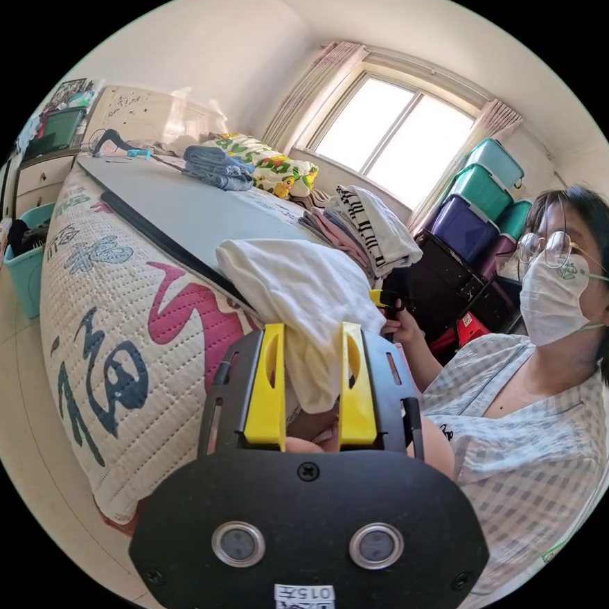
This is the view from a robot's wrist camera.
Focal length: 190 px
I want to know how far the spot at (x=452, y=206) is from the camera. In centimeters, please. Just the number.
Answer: 120.1
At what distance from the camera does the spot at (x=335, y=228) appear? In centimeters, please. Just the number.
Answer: 94.4
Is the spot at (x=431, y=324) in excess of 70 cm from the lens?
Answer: yes
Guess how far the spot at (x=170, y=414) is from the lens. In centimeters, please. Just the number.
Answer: 11.5
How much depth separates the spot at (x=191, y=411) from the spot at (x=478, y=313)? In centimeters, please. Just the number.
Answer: 105.6
